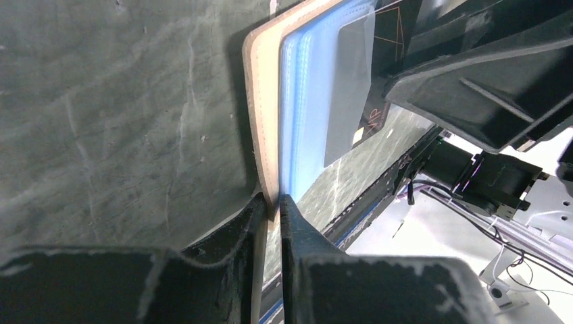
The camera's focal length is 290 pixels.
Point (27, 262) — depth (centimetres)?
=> 3.3
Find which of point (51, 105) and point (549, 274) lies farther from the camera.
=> point (549, 274)
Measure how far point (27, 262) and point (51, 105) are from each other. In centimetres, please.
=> 4.5
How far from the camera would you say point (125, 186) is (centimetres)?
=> 9.0
